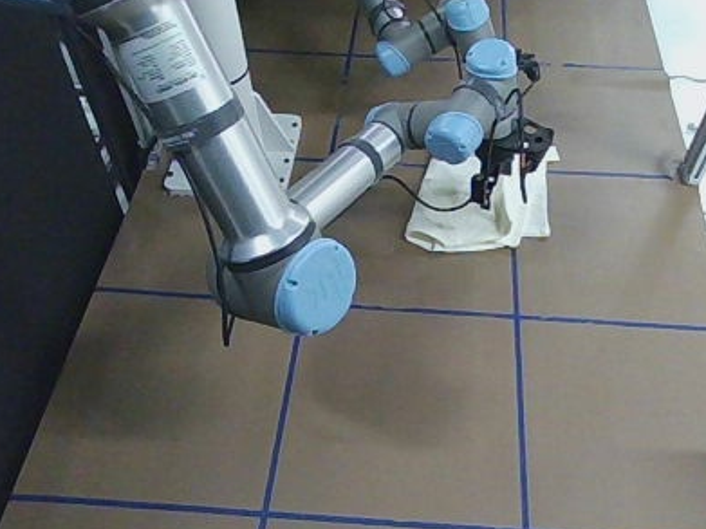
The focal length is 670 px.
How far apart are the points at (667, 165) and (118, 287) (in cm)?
117.4
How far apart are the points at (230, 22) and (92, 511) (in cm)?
86.3
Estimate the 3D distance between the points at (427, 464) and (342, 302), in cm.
37.9
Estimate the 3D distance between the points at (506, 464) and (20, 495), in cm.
76.0
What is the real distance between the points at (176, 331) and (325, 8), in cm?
110.2
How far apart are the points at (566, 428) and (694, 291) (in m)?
0.405
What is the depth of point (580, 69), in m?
1.678
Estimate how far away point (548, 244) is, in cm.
134.2
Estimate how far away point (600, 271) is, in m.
1.299
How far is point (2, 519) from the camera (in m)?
1.021
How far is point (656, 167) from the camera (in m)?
1.468
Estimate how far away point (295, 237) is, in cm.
74.1
